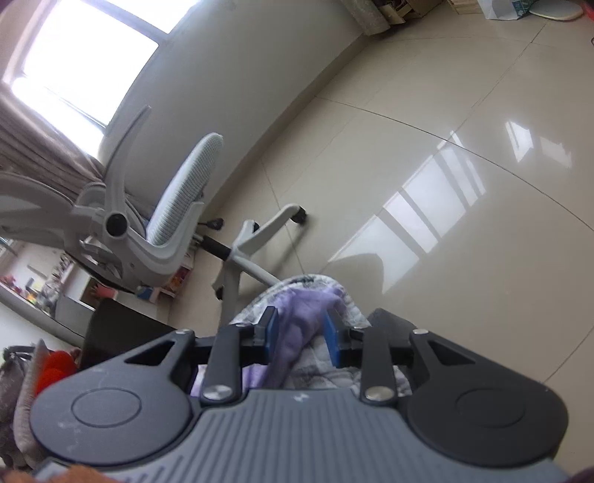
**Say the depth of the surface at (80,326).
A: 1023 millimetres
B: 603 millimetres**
A

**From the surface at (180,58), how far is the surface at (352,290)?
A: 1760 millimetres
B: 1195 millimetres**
A

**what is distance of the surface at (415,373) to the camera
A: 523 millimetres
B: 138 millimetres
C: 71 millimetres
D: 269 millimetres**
C

